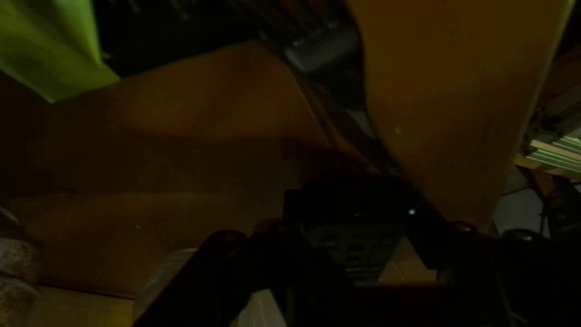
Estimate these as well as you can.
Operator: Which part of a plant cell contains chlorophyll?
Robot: The chloroplasts
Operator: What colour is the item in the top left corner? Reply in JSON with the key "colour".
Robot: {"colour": "yellow-green"}
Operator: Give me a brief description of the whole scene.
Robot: The photo is very dark and shows large brownish-orange surfaces, with a yellow-green item in the top left corner. Black shapes that look like parts of a gripper fill the bottom of the view. Other dim items are visible around the edges.
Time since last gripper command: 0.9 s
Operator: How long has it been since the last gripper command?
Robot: It has been 0.9 seconds since the last gripper command.
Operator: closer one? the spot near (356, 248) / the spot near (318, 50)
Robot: Pretty sure it's the spot near (318, 50).
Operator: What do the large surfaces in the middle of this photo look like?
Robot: They are smooth, brownish-orange surfaces that look like wood.
